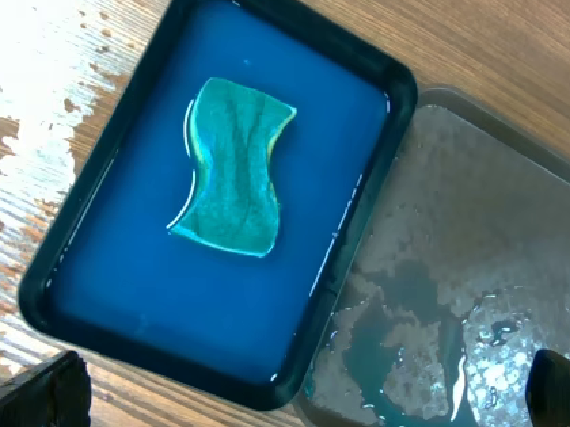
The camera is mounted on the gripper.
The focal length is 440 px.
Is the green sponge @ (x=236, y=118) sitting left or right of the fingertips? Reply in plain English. Relative to the gripper, the green sponge @ (x=236, y=118) is on the left.
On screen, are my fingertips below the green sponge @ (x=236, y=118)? Yes.
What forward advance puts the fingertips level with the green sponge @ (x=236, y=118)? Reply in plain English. To be level with the green sponge @ (x=236, y=118), the gripper must still advance 0.230 m.
